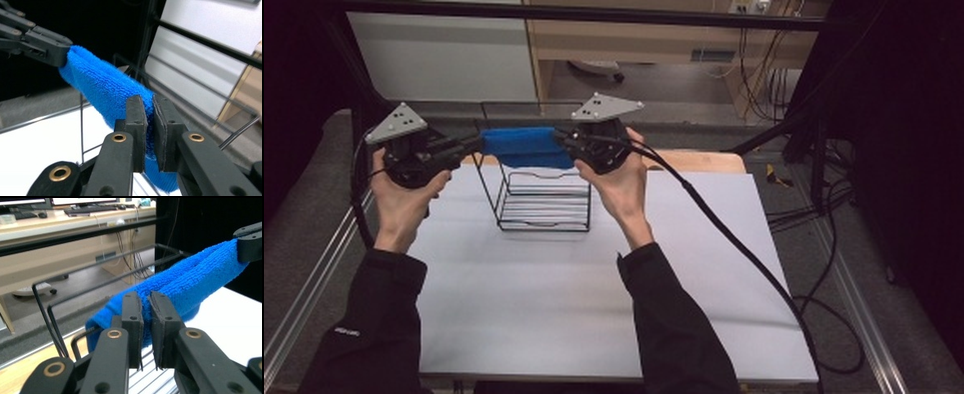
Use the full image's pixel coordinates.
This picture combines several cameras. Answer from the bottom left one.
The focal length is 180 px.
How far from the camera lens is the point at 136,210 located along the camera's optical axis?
1561 millimetres

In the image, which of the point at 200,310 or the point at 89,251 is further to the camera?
the point at 89,251

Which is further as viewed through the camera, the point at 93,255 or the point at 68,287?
the point at 68,287

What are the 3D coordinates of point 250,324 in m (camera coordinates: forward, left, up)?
(0.518, -0.342, -0.081)

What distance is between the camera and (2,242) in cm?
102.8

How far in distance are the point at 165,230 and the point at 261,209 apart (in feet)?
2.029

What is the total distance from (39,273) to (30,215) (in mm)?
436

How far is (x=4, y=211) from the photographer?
1.340 m

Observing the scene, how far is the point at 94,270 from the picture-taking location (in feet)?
7.261

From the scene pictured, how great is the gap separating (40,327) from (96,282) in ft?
2.539

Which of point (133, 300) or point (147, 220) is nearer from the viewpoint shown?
point (133, 300)

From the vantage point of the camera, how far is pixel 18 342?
1247mm

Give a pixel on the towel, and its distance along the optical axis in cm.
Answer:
(196,279), 14.7 cm

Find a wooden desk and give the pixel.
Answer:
[54, 247]

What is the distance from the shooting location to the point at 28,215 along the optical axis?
1.275m

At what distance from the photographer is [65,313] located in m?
1.515

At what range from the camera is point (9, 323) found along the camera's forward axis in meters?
1.284

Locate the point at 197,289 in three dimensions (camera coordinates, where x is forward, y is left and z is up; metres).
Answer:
(0.147, -0.054, 0.006)

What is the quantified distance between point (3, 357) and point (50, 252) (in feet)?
2.566
